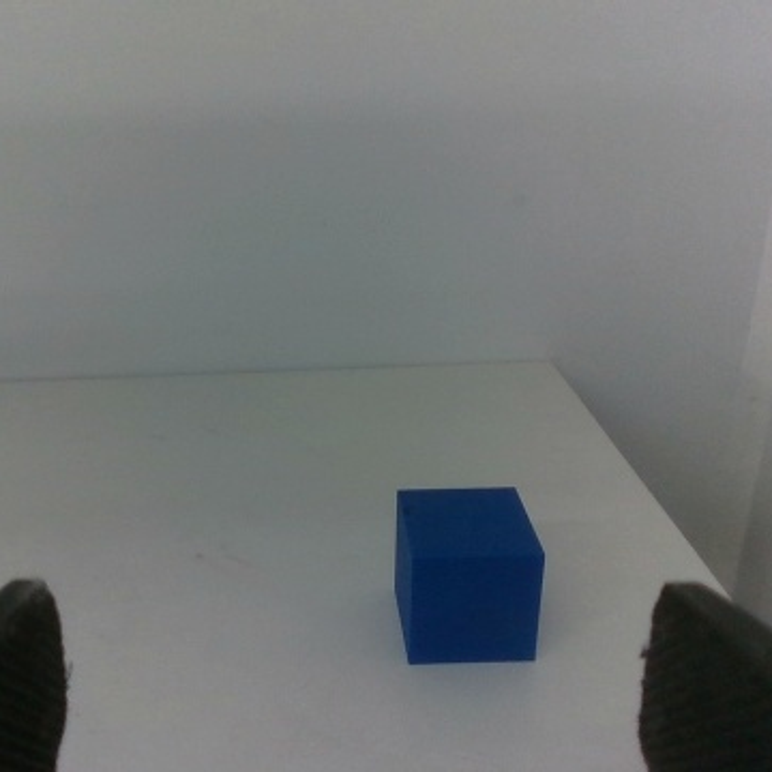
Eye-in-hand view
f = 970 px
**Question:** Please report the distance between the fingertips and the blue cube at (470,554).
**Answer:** 10 inches.

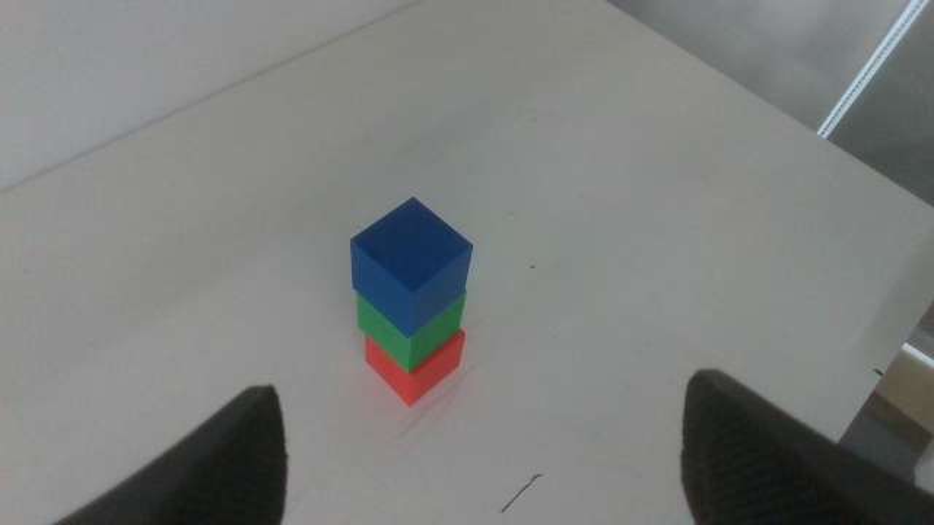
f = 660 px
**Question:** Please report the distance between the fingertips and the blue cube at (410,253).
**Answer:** 10 inches.

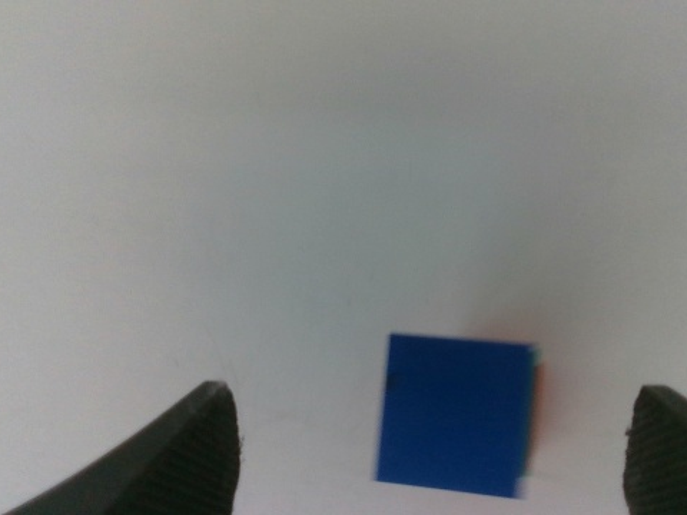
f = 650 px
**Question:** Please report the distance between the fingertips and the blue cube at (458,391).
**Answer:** 4 inches.

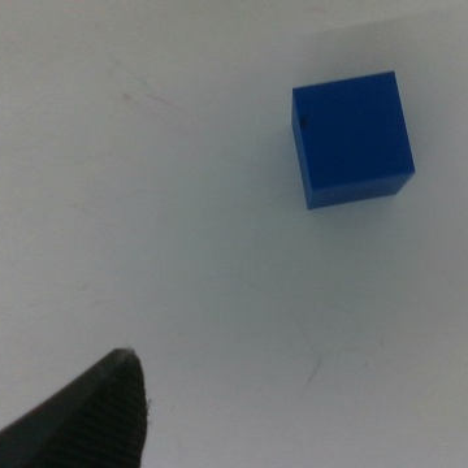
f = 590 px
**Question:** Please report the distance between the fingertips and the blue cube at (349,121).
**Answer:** 7 inches.

